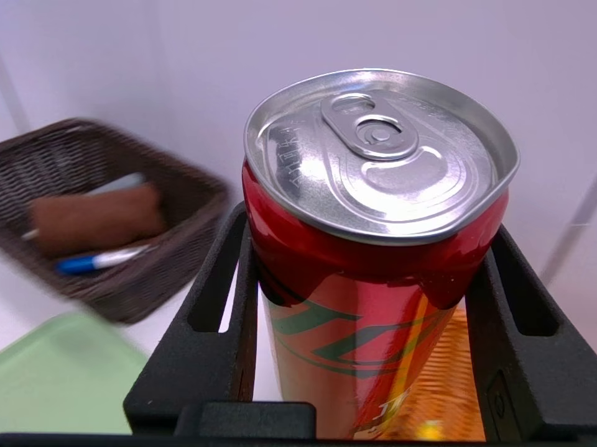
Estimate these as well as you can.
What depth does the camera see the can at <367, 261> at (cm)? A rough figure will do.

about 8 cm

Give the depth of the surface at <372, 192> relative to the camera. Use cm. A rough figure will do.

about 9 cm

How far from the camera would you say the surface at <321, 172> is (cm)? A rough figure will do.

about 9 cm

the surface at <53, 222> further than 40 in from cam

no

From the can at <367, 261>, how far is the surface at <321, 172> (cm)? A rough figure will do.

about 2 cm

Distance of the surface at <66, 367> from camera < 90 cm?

yes

